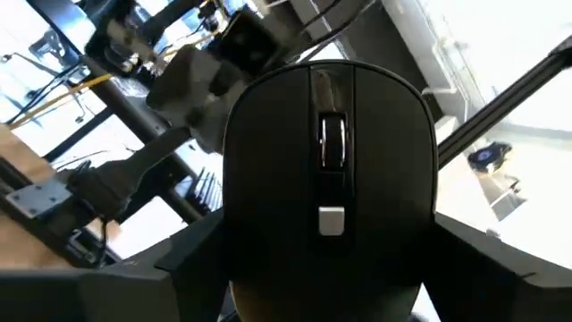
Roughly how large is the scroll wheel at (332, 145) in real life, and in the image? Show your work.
Physical size ≈ 1.6 cm
Endpoints: (332, 113), (332, 170)
Apparent size = 170 - 113 = 57 px
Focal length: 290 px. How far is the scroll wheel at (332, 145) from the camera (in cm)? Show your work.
Distance from the camera = focal length * physical size / apparent size = 290 * 1.6 / 57 = 8.1 cm
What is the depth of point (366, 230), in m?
0.085
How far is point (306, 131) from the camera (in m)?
0.083
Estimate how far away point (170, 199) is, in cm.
87.2
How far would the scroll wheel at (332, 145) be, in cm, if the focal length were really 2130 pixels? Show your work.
Distance from the camera = focal length * physical size / apparent size = 2130 * 1.6 / 57 = 59.8 cm
